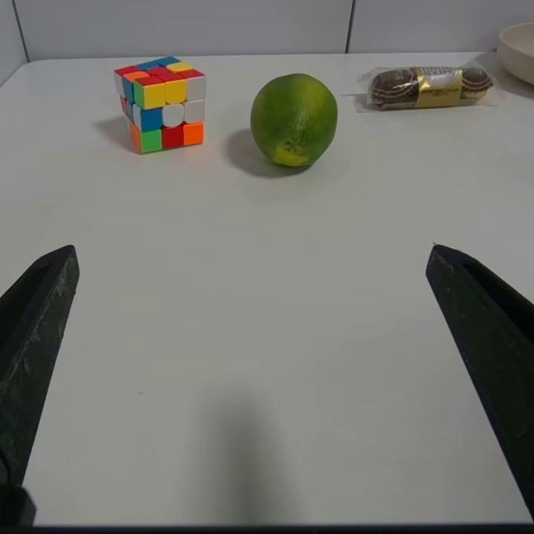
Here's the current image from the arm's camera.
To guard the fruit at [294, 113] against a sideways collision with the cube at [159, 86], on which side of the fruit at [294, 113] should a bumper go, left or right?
left
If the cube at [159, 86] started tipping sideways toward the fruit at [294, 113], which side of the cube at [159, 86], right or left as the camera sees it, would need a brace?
right
